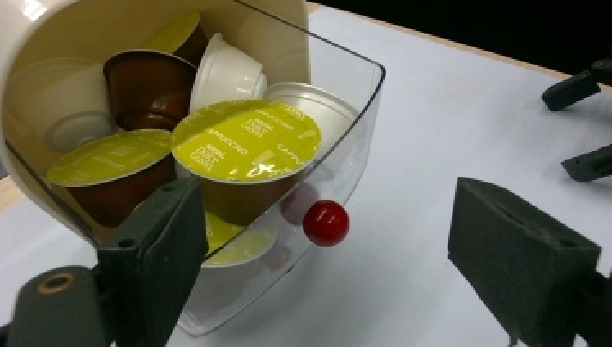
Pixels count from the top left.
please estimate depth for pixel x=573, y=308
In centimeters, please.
6.7
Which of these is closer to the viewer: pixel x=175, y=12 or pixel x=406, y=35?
pixel x=175, y=12
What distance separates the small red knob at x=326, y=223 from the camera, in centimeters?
14.7
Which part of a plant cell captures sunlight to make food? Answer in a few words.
The chloroplast
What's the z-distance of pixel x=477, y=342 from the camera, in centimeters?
22.1
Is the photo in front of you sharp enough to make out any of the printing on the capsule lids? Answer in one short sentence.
Yes, some of the printing on the lids can be made out.
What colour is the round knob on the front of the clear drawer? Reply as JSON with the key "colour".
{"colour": "red"}
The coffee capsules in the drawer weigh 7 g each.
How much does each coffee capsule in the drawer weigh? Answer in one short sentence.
Each coffee capsule weighs 7 g.
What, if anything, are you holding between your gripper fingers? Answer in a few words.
Nothing, the gripper is open.
